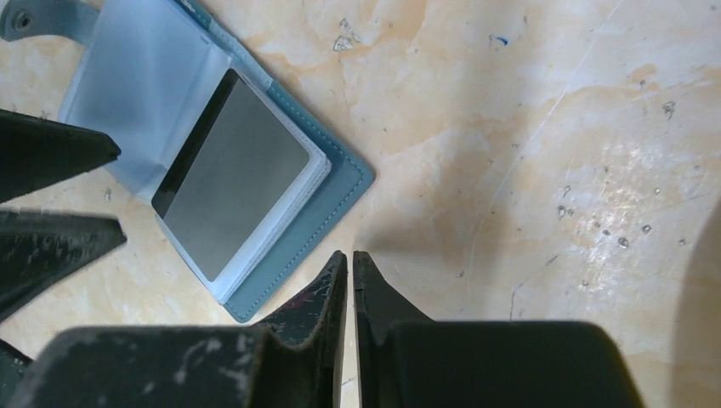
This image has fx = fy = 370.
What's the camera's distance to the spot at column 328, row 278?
109mm
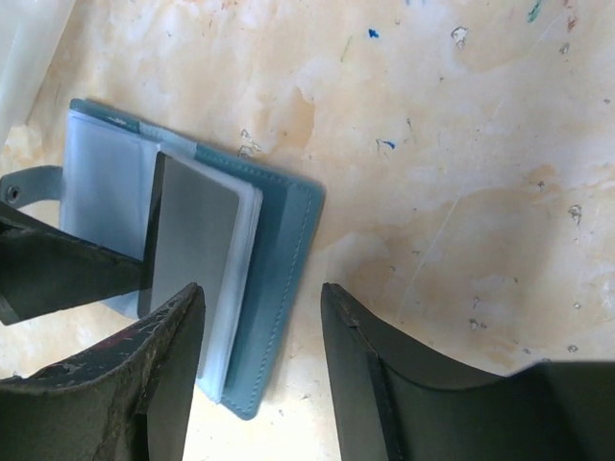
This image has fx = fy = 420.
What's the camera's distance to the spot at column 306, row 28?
142mm
